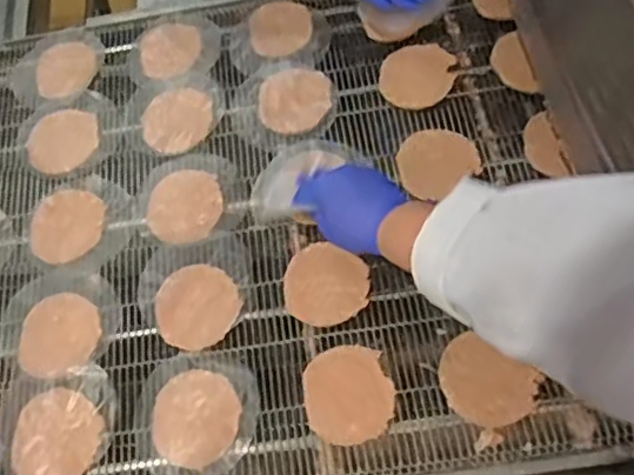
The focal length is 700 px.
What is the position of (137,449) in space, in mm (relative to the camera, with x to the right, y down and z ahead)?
(-166, 196, 632)

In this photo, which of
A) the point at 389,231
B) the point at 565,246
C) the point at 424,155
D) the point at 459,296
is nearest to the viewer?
the point at 565,246

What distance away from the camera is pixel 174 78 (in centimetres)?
82.6

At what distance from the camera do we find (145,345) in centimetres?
67.6

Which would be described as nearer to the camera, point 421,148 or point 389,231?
point 389,231

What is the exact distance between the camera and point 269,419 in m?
0.63

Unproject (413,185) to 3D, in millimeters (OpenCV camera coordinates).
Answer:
(102, -56, 759)

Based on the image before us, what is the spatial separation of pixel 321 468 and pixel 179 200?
319 millimetres

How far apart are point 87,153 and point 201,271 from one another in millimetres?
216

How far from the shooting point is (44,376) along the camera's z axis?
66.2 cm

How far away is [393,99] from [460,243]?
1.019ft

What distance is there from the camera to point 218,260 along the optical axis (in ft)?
2.33

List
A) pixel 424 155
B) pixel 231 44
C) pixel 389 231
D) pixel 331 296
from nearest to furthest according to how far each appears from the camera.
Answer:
pixel 389 231
pixel 331 296
pixel 424 155
pixel 231 44

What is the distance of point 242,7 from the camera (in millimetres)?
894

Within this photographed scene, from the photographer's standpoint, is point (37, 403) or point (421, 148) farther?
point (421, 148)

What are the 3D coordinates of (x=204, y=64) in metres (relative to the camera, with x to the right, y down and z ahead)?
(-0.137, -0.209, 0.842)

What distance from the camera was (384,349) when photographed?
2.147ft

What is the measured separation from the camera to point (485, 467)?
607mm

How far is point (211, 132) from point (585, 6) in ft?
1.32

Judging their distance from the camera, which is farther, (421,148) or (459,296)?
(421,148)

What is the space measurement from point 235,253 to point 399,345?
0.19m

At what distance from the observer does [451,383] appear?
63.3 centimetres

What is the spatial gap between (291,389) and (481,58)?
451 mm
